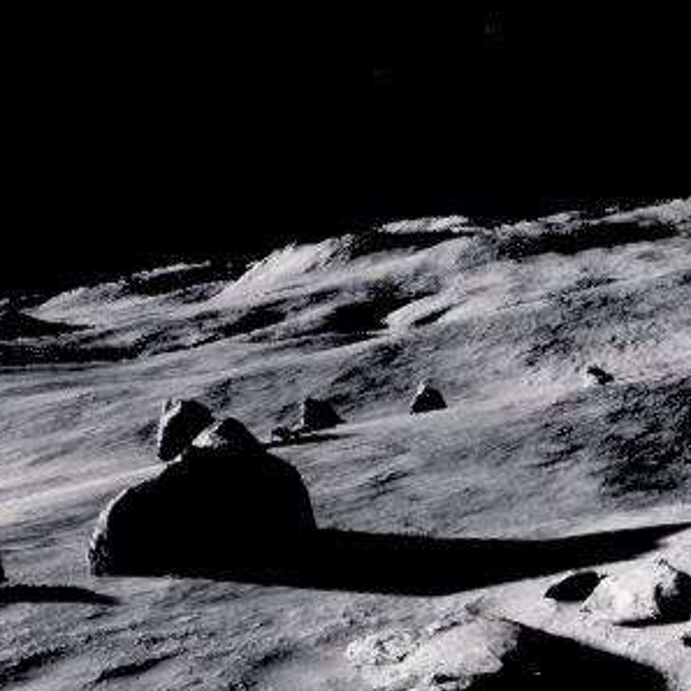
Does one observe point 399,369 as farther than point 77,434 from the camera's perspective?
Yes

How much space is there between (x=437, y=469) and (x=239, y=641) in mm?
11828

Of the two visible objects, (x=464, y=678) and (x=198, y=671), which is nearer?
(x=464, y=678)

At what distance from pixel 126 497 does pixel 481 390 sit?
177 ft

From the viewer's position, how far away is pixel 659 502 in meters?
13.4

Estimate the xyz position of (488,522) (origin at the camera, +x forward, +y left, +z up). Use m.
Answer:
(13.18, -2.59, -3.10)

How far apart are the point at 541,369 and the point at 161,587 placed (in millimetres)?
59564

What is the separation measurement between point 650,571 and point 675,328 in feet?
239

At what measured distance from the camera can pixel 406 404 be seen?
63.0 m

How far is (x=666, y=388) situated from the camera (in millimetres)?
27554

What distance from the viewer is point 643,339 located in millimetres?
68244

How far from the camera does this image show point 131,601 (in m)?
9.61

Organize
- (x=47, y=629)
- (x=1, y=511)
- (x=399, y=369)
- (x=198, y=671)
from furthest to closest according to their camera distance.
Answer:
(x=399, y=369)
(x=1, y=511)
(x=47, y=629)
(x=198, y=671)

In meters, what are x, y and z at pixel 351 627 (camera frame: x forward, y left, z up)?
(8.00, -0.14, -2.85)

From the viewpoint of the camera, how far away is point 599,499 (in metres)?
14.0

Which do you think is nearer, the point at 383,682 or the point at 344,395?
the point at 383,682

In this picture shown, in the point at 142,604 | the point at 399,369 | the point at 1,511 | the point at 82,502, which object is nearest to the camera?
the point at 142,604

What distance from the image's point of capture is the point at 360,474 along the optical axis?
19.6 m

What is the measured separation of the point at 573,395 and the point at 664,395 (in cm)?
384

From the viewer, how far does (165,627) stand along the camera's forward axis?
332 inches

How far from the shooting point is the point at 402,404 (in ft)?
207

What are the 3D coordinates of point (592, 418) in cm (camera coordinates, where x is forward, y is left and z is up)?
(2320, -802, -235)

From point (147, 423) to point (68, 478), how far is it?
21.8 meters
